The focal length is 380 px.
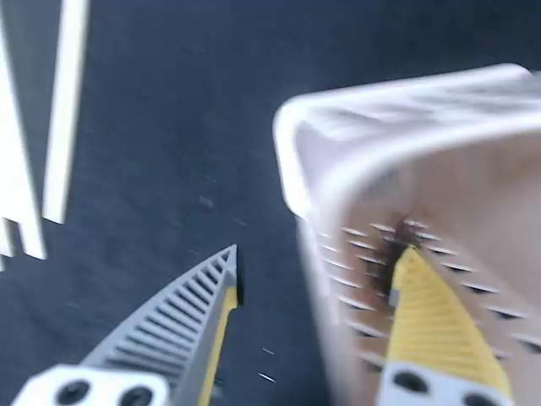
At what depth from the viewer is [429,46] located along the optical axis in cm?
20.8

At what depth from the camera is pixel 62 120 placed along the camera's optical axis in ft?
0.71

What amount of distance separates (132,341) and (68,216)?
172 mm

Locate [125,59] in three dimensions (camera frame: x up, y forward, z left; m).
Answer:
(0.075, 0.208, 0.073)

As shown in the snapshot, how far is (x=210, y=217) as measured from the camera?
9.18 inches

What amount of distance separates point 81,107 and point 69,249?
0.294ft

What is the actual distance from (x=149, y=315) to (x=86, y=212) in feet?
0.52

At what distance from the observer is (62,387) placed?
7.3 centimetres

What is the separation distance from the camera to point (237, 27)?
20.3cm

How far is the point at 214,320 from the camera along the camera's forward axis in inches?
4.10

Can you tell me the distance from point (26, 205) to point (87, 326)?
90mm

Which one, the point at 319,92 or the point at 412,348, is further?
the point at 319,92

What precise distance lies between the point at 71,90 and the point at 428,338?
0.21m

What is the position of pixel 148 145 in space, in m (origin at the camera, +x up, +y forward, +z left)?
(0.030, 0.222, 0.065)

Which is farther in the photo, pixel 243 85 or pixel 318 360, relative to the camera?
pixel 318 360

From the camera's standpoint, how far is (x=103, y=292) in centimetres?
25.2

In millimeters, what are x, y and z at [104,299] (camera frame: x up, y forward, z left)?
(-67, 254, 103)

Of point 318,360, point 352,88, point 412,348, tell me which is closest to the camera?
point 412,348

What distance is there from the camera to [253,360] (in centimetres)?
26.6

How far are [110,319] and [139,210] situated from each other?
8.3cm

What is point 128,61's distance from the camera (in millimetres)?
209

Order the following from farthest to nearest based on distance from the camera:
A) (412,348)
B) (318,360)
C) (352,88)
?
(318,360), (352,88), (412,348)
